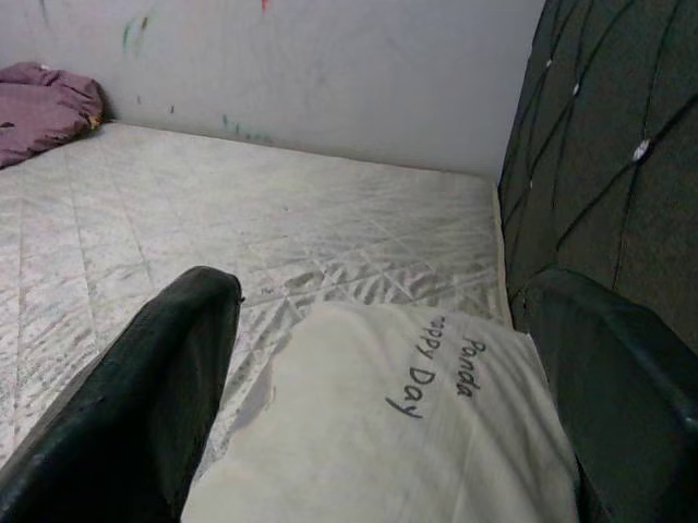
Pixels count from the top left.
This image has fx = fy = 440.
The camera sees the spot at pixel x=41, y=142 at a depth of 48.2 inches.
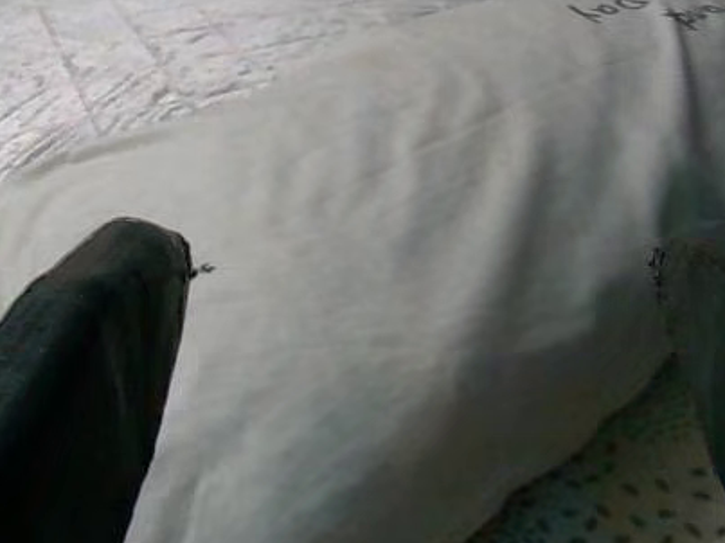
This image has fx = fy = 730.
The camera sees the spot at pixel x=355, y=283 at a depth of 11.6 inches.
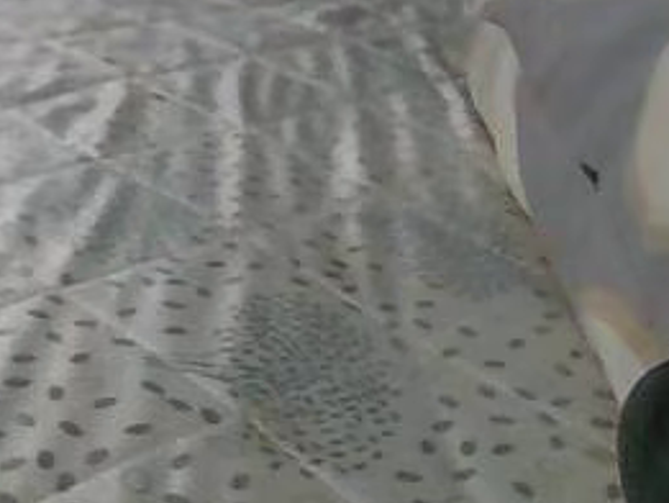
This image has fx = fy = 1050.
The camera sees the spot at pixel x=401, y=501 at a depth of 12.7 inches.
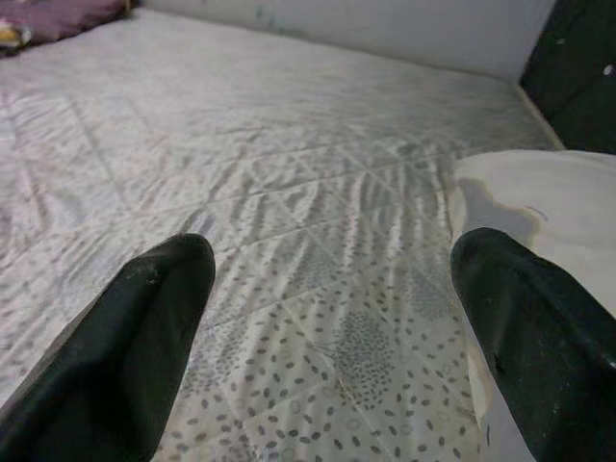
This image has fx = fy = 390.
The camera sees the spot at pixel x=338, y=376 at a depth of 14.8 inches.
